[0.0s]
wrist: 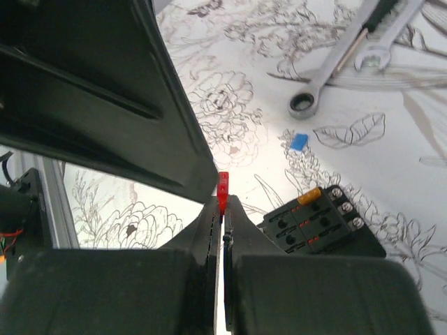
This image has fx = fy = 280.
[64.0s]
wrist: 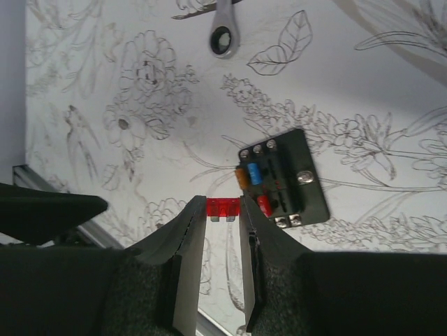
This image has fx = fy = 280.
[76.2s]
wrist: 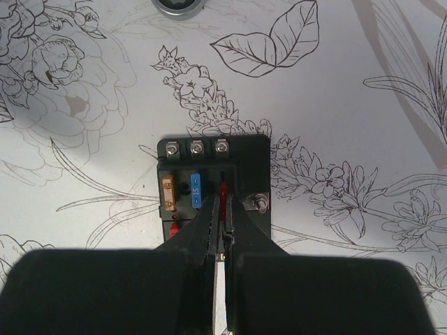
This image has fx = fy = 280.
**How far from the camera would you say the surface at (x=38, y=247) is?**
~7.4 inches

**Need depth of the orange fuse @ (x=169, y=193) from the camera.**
~6.4 inches

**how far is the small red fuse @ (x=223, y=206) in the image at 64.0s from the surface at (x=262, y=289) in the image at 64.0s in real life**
~3.1 inches

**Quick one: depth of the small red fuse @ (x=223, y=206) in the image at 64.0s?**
~5.9 inches

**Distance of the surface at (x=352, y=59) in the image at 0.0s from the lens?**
~12.1 inches

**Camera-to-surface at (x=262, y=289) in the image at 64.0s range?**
~2.9 inches

